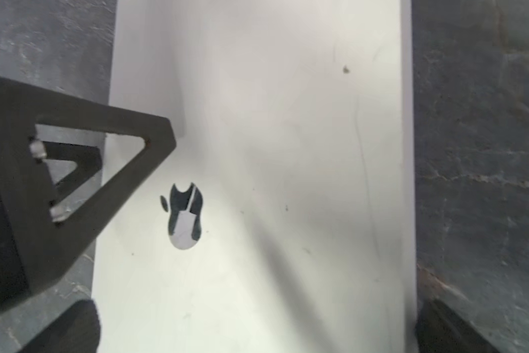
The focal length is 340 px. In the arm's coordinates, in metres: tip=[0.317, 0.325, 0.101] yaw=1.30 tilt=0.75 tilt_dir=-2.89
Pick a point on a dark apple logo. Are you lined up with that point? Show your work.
Dark apple logo: at (183, 204)
Going straight down, the gripper lands at: (307, 282)
Gap right in the image ≈ -0.069 m
Gap up in the image ≈ 0.028 m
Image right, in the arm's axes = (cos(yaw), sin(yaw)) = (cos(1.30), sin(1.30)) = (0.267, 0.964)
Image up, in the arm's axes = (-sin(yaw), cos(yaw)) = (-0.964, 0.267)
Move = gap right × image right + gap up × image up = -0.069 × (0.267, 0.964) + 0.028 × (-0.964, 0.267) = (-0.045, -0.059) m
New position = tip + move = (0.317, 0.325) + (-0.045, -0.059) = (0.272, 0.266) m
Distance to move = √((-0.045)² + (-0.059)²) = 0.074 m
Lined up (within 0.02 m)? 0.074 ≥ 0.02, so no
